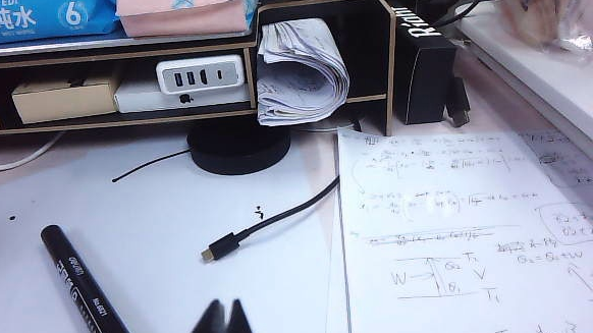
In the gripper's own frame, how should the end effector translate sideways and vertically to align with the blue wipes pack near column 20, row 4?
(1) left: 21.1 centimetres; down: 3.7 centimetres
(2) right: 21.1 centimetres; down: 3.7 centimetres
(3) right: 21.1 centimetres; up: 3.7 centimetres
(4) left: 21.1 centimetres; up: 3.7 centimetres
1
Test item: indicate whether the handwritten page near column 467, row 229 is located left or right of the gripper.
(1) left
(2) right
2
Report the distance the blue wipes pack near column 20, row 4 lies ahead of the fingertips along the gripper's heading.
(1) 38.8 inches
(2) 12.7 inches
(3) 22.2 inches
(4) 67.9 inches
2
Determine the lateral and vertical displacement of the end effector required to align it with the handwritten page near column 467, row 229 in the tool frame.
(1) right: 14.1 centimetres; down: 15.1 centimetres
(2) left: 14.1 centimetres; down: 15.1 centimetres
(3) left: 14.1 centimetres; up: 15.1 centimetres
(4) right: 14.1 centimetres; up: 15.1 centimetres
1
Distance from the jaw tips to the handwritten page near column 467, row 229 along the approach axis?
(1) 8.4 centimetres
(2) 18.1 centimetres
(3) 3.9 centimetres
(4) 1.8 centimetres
2
